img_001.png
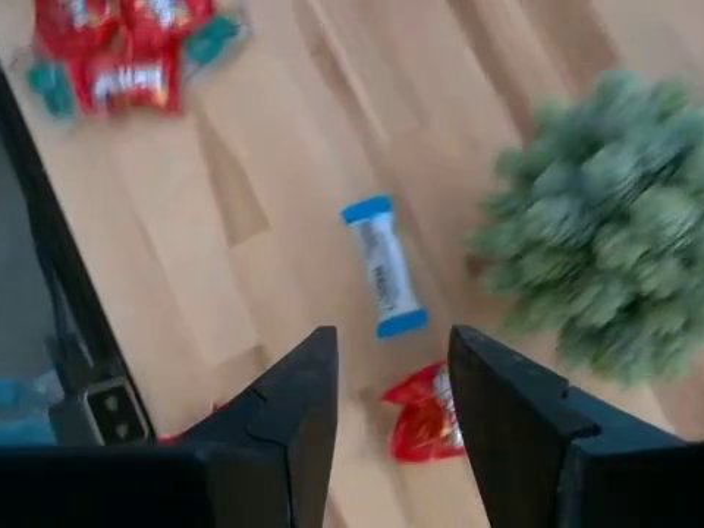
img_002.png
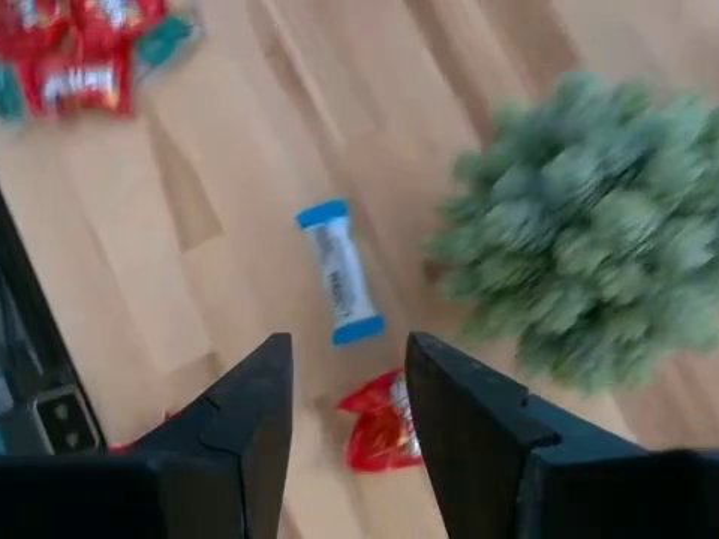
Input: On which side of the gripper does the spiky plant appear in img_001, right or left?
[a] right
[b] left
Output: a
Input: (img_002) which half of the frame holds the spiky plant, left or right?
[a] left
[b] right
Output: b
